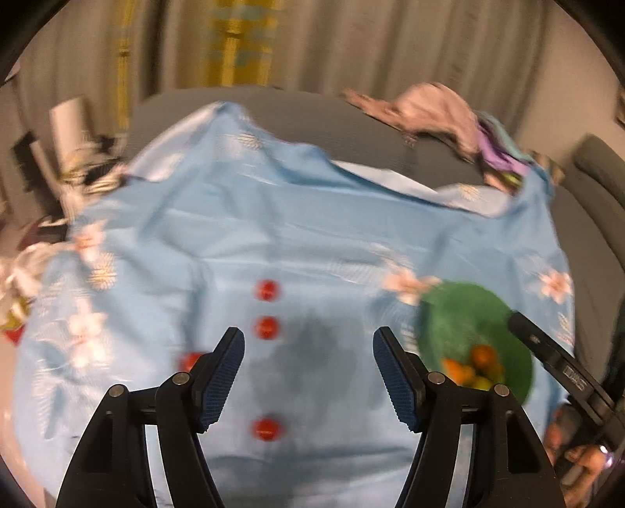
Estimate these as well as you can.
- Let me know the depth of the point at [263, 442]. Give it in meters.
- 0.196 m.
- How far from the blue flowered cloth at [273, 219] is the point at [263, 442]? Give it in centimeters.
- 34.5 cm.
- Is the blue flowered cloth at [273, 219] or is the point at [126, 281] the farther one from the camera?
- The blue flowered cloth at [273, 219].
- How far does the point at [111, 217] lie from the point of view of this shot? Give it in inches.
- 13.6 in.
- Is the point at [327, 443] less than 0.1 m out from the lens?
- Nope.
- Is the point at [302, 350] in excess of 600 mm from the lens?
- Nope.
